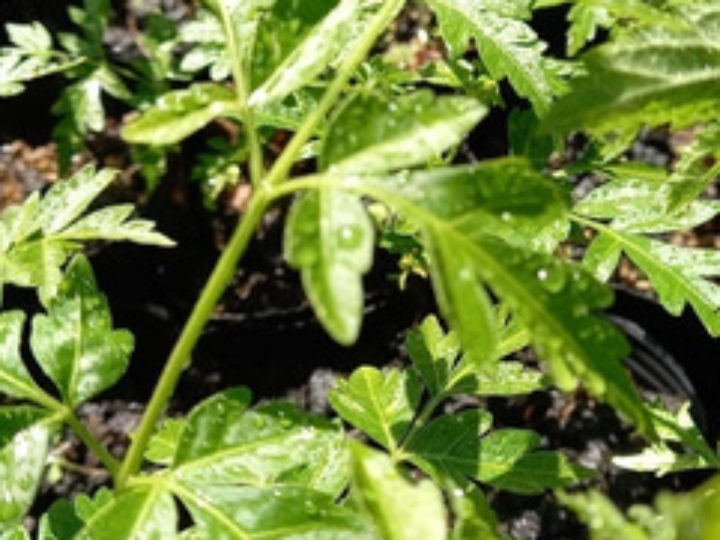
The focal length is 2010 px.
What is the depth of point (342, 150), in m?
0.410
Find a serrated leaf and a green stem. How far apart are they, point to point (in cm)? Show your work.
Serrated leaf: at (512, 270), depth ≈ 39.7 cm
Green stem: at (246, 234), depth ≈ 41.6 cm
Gap in the image plane ≈ 5.5 cm
Depth gap = 41.6 - 39.7 = 1.9 cm
Straight-line distance = sqrt(gap in the image plane^2 + depth gap^2) = sqrt(5.5^2 + 1.9^2) = 5.8 cm
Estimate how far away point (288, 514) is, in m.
0.437
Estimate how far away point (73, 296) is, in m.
0.510
